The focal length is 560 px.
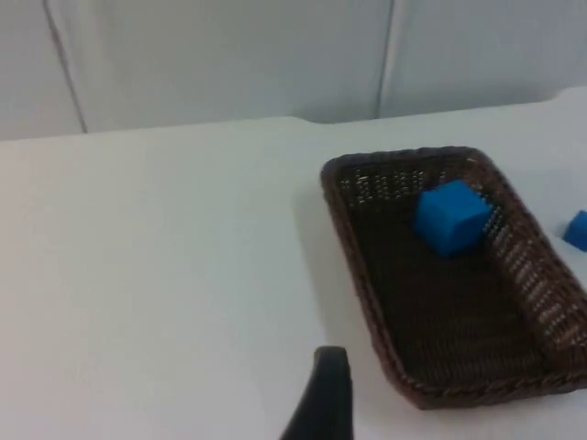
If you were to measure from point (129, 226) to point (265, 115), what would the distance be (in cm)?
25.4

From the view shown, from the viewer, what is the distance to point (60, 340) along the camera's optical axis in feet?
1.661

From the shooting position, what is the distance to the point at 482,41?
0.751 m

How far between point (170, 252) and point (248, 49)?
0.888 feet

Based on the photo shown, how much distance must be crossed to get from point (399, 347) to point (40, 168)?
464 millimetres

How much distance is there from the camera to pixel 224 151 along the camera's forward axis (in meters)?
0.708

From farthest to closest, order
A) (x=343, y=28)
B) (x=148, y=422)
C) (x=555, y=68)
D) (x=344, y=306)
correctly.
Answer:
(x=555, y=68)
(x=343, y=28)
(x=344, y=306)
(x=148, y=422)

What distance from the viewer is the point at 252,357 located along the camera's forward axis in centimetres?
50.1

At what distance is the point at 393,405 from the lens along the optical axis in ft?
1.556

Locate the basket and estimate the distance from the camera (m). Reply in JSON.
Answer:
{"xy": [353, 266], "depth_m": 0.498}

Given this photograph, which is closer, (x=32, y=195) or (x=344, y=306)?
(x=344, y=306)

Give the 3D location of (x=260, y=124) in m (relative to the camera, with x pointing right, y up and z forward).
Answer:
(-0.050, 0.142, 0.754)

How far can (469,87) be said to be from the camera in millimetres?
805

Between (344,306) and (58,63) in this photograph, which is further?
(58,63)

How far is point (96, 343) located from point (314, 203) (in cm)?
27.7

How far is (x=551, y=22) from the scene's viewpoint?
75.3cm

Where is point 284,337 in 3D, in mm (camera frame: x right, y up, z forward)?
(-11, -99, 517)

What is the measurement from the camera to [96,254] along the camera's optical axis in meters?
0.579
